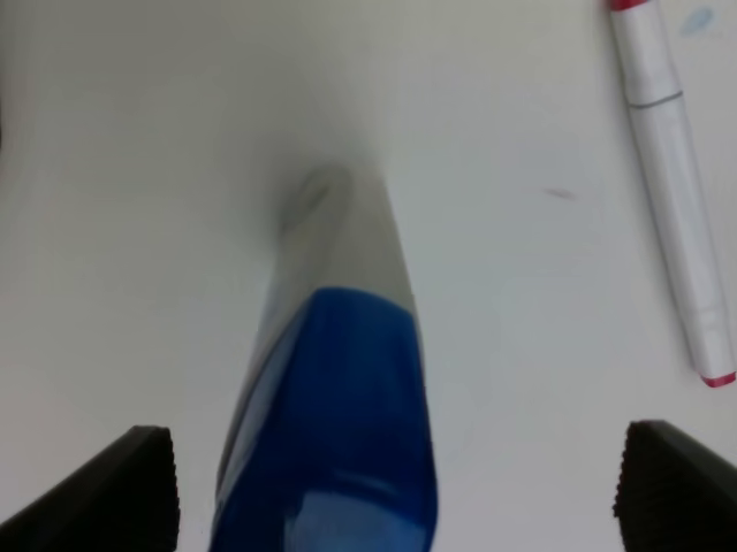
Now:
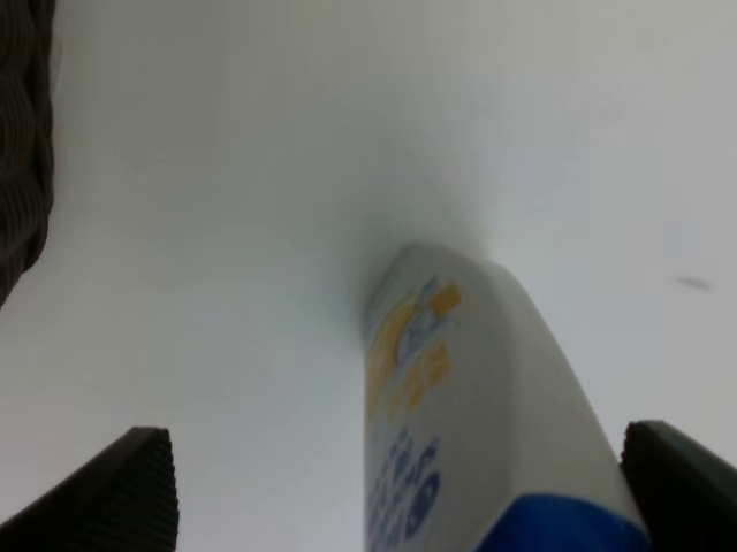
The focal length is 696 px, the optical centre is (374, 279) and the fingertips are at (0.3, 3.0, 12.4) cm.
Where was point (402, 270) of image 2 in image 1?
[308, 187]
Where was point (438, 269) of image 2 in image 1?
[327, 181]
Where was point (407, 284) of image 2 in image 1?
[308, 195]
